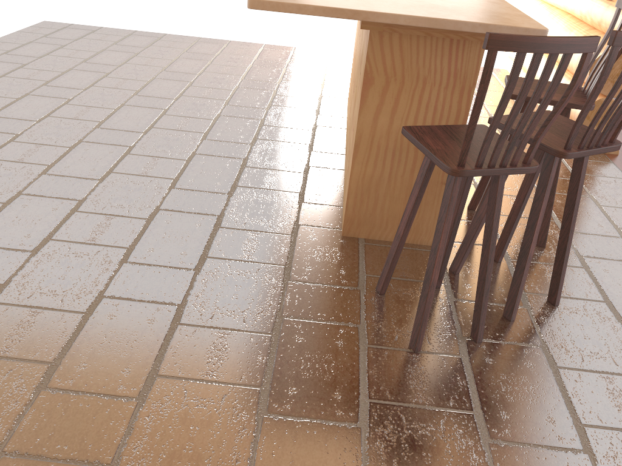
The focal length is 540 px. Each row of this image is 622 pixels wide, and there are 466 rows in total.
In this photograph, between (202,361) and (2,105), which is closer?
(202,361)

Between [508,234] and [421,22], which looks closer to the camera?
[421,22]

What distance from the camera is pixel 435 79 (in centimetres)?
257

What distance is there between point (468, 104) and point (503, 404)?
139 centimetres

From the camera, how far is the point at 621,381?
2265 millimetres

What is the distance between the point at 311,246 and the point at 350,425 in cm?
117

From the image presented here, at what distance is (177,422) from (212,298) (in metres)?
0.70

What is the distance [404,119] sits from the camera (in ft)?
8.80

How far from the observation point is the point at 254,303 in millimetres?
2492

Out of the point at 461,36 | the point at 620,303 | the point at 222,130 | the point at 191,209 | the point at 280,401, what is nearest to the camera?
the point at 280,401

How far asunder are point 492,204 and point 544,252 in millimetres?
1189

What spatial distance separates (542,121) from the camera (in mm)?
2405

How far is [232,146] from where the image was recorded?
13.1 ft

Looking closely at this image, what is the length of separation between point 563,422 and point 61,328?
6.70 feet

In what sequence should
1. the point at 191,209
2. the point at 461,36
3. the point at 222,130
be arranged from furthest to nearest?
the point at 222,130
the point at 191,209
the point at 461,36

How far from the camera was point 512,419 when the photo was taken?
204 centimetres

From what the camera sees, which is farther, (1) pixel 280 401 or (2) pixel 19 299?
(2) pixel 19 299

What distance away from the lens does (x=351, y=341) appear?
233 centimetres

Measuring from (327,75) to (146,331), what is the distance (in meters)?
4.25

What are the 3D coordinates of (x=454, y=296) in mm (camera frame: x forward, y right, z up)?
(2670, 712, -315)

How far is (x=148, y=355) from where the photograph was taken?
7.09 ft

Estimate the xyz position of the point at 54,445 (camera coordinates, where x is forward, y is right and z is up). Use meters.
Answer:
(1.79, -0.85, -0.70)

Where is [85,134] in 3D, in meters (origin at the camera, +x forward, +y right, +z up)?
(3.96, -1.66, 0.73)
